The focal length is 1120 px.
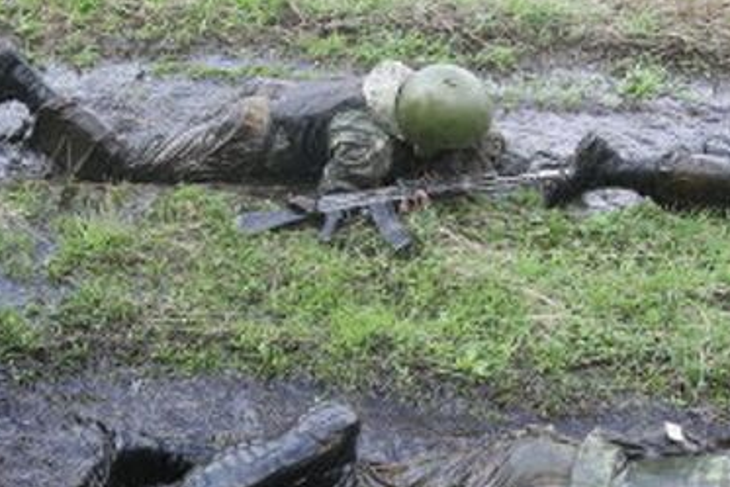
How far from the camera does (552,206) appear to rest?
5.93 metres

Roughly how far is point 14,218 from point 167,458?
2.30 meters

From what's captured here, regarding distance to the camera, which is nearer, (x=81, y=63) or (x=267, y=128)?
(x=267, y=128)

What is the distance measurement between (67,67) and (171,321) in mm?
3113

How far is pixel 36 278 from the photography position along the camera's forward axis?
534 centimetres

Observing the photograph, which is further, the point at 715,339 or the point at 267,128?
the point at 267,128

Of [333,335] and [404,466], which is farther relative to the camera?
[333,335]

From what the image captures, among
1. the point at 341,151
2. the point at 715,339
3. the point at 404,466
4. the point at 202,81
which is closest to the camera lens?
the point at 404,466

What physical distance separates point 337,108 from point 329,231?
76 centimetres

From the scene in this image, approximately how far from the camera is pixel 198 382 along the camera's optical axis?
187 inches

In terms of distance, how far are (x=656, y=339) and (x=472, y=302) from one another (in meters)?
0.84

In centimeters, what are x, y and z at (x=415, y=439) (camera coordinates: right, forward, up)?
(21, 447, -79)

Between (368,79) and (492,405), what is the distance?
6.66 feet

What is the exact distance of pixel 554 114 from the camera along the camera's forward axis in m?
7.02

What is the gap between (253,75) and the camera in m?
7.29

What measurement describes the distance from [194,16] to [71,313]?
11.2 feet

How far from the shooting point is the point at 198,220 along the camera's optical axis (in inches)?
227

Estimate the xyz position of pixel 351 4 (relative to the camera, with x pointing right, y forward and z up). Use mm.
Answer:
(-95, 7915, 1645)

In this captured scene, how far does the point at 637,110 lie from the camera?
7.03 meters

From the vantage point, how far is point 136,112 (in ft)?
22.7

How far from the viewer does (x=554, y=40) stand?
7715mm

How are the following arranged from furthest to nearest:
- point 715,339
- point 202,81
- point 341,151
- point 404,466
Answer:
point 202,81, point 341,151, point 715,339, point 404,466

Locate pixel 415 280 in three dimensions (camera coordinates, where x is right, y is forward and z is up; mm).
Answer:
(241, 5293, -179)
